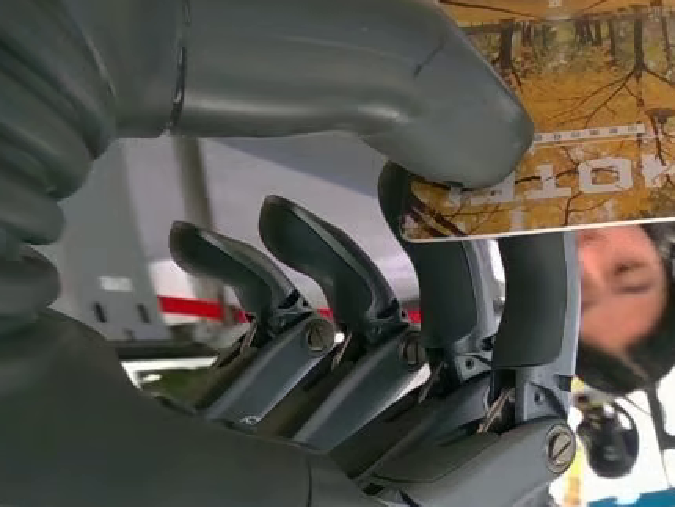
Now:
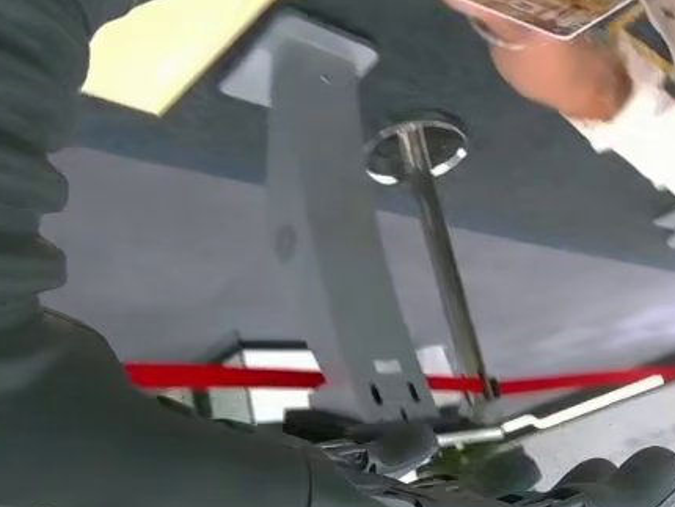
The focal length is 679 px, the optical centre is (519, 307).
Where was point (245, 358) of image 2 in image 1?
out of view
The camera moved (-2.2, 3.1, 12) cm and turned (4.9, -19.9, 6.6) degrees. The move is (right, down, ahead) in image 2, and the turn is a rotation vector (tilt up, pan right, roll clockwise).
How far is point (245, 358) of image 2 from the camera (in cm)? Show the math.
Same point in image 1: out of view, so can't triangulate
Estimated depth ≈ 284.2 cm
